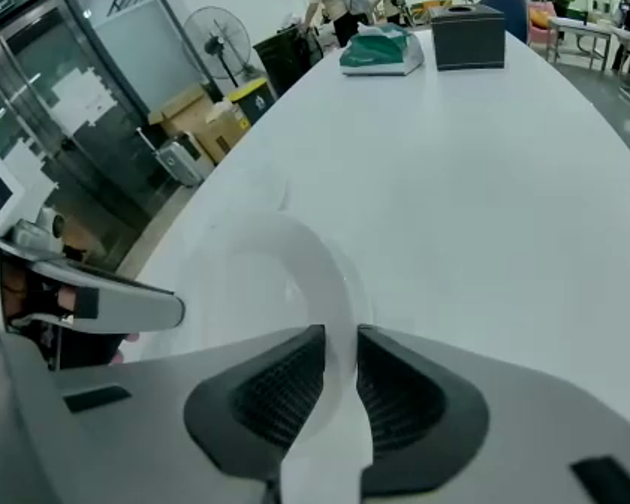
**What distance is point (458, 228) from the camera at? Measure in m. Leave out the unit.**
0.147

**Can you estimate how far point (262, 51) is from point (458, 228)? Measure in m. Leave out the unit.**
2.901

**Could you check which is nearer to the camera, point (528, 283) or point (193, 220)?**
point (528, 283)

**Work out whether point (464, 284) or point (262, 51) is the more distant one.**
point (262, 51)

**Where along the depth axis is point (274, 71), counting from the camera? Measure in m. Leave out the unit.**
2.091

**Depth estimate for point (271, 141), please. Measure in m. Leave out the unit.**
0.345

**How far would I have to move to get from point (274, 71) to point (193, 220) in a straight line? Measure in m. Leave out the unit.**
2.709

